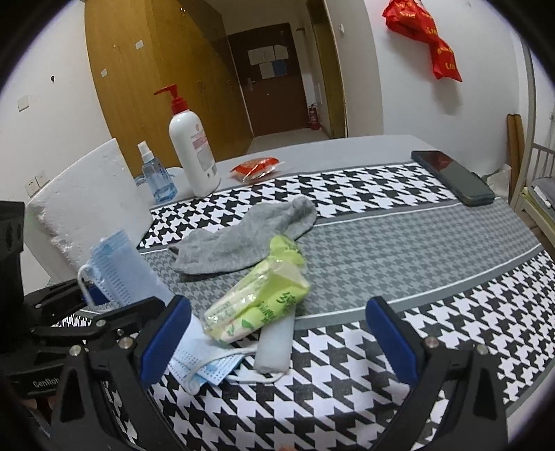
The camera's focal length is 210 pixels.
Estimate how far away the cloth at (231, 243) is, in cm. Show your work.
True span ≈ 16.1 cm
Endpoints: (173, 268), (316, 209)
Span in the image = √((316 − 173)² + (268 − 209)²) = 155 px
Depth = focal length × true span ÷ span in the image = 210 × 16.1 ÷ 155 = 21.8 cm
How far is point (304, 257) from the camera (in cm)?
19.6
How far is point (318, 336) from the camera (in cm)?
13.6
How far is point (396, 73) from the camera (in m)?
0.799
